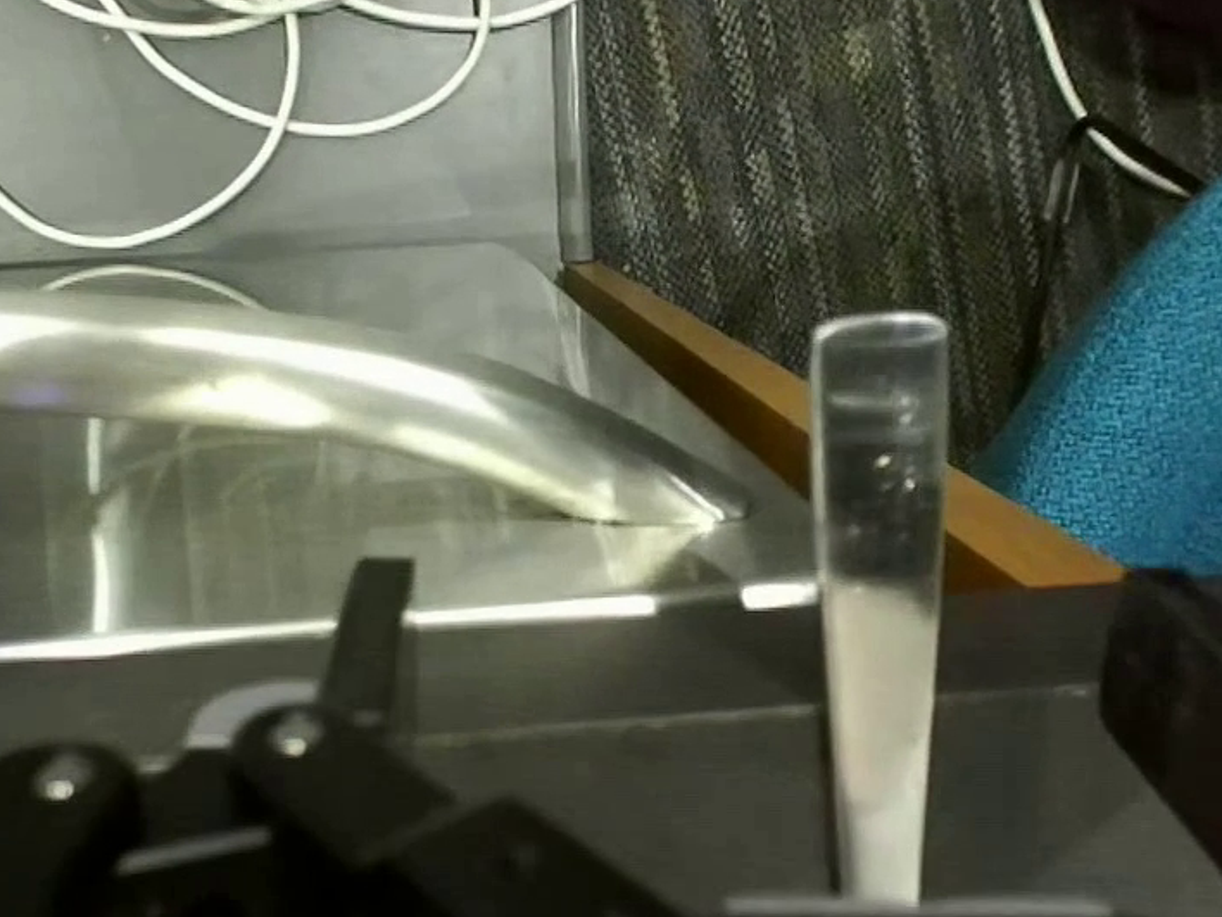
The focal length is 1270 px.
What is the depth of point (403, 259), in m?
0.860
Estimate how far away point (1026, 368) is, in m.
1.103
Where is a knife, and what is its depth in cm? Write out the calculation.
Pixel: (882, 662)
Endpoints: (820, 609), (939, 607)
Apparent span = sqrt((939 - 820)**2 + (609 - 607)**2) = 119 px
True span ~ 1.6 cm
Distance = focal length * true span / apparent span = 1270 * 1.6 / 119 = 17.1 cm
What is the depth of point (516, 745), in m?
0.172
